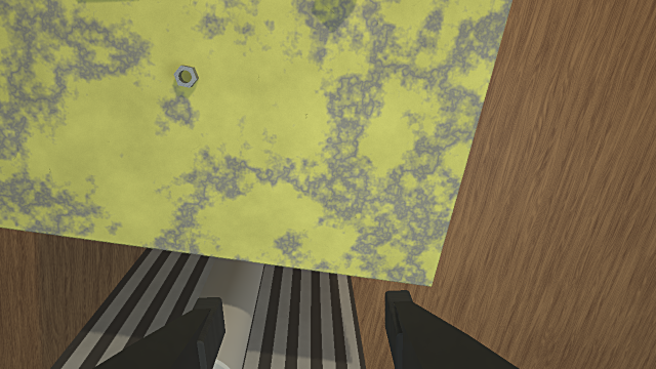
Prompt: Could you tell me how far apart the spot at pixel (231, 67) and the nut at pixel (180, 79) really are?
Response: about 5.0 centimeters

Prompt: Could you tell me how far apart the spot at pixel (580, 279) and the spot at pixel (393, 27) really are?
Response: about 112.0 centimeters

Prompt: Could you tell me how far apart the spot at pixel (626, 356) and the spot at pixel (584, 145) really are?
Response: about 70.9 centimeters

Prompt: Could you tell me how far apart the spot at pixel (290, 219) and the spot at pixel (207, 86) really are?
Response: about 16.6 centimeters

